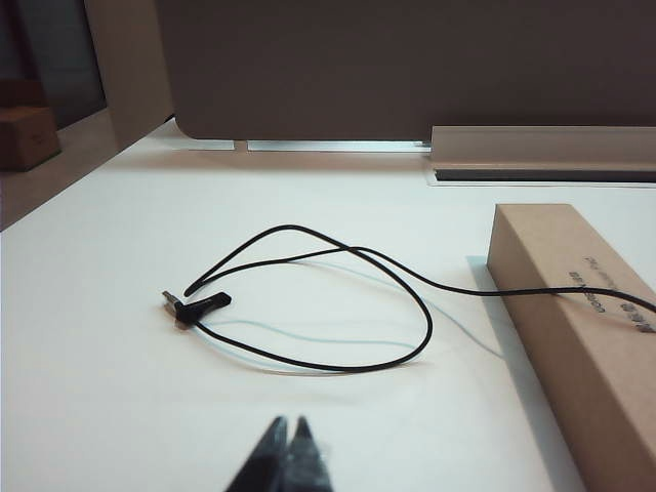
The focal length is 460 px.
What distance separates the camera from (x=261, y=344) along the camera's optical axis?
35.9 centimetres

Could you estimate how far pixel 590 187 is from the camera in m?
0.65

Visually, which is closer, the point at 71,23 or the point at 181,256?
the point at 181,256

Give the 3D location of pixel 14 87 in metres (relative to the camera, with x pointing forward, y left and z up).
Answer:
(2.791, 1.931, 0.958)

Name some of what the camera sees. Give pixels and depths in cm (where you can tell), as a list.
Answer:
- cardboard box (584, 309): 28.4 cm
- white table (93, 350): 35.6 cm
- black charging cable (428, 328)

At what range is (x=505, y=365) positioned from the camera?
13.22 inches

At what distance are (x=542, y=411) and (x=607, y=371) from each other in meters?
0.07

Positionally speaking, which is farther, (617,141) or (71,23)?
(71,23)

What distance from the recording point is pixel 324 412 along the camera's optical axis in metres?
0.30

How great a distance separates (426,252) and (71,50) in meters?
3.59

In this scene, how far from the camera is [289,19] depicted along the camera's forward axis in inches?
27.55

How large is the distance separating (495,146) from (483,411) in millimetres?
536

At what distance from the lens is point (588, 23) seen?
2.187ft

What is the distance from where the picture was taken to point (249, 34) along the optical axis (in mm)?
716

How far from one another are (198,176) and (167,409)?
46.1 centimetres

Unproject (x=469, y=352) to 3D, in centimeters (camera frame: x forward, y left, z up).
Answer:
(34.9, -10.0, -7.8)

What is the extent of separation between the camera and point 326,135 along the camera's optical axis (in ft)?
2.60

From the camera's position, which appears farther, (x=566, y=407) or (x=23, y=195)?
(x=23, y=195)
